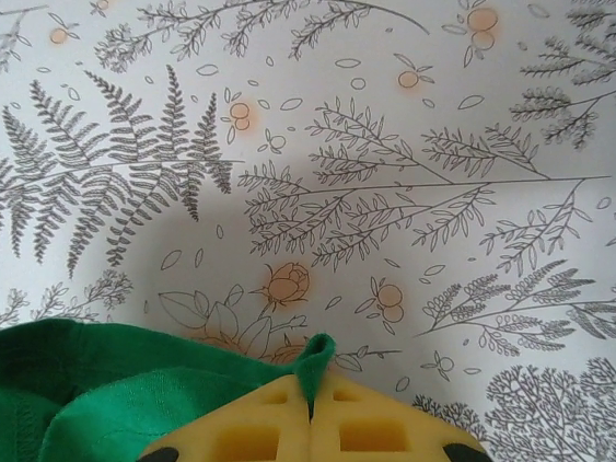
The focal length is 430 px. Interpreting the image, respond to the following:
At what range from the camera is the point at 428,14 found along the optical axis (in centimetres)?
19.6

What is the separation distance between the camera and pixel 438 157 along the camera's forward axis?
189 mm

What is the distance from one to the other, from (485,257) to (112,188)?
0.174m

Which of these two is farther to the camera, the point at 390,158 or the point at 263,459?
the point at 390,158

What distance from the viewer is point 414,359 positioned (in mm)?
181

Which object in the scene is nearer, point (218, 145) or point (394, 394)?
point (394, 394)

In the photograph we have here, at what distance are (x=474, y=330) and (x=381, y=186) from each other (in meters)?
0.073

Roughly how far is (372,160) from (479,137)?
4.8 cm

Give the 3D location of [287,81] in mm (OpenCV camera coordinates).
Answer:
(-10, -70, 200)

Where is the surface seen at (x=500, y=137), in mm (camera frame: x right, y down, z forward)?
(84, -41, 187)

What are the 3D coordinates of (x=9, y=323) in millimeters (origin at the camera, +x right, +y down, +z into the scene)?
(-144, 45, 202)

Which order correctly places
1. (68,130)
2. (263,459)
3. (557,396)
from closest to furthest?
(263,459) < (557,396) < (68,130)

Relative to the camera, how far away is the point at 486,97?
0.622ft

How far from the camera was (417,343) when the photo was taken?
0.182m

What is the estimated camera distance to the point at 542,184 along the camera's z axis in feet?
0.601

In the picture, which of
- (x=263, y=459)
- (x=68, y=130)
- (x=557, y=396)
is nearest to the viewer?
(x=263, y=459)

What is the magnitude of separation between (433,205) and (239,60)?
4.48 inches

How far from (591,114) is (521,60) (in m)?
0.038

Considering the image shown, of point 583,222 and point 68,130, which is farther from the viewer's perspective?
point 68,130

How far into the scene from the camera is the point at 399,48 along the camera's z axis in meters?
0.196

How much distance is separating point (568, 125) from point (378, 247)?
0.098 metres

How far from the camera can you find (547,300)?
178 millimetres

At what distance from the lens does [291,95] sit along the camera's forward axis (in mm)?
199
